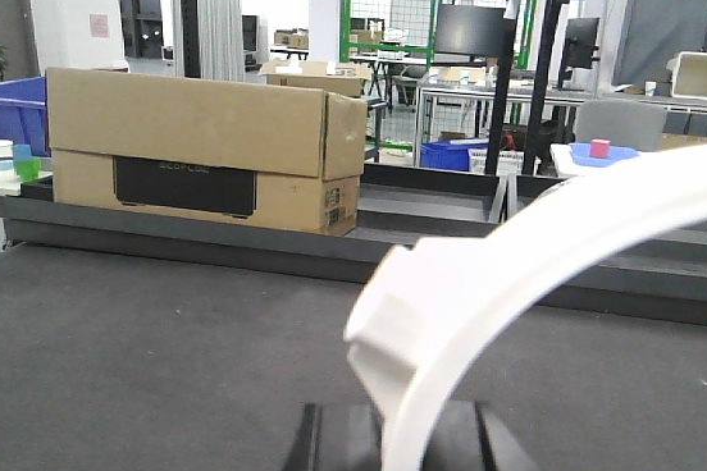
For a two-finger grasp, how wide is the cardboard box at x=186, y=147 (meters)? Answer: 0.22 meters.
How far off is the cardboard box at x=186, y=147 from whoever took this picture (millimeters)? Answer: 997 millimeters.
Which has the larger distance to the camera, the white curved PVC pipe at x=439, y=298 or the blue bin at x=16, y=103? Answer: The blue bin.
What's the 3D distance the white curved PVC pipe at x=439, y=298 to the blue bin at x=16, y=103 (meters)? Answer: 1.85 meters.
